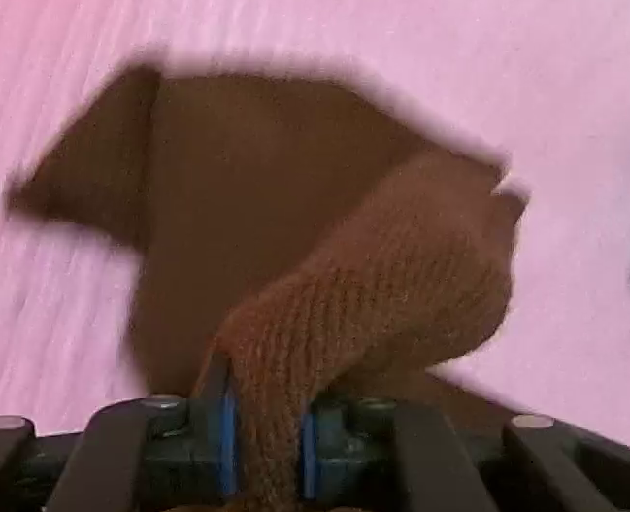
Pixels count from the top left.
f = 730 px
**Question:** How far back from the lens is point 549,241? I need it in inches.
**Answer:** 21.8 inches

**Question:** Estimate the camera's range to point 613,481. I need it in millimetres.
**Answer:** 86 millimetres

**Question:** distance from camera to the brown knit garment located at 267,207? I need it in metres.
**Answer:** 0.377 metres

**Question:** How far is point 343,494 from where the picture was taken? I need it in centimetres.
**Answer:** 10.2 centimetres

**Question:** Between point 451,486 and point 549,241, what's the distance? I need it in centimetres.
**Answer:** 50.4 centimetres

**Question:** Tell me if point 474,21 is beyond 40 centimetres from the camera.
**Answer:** Yes

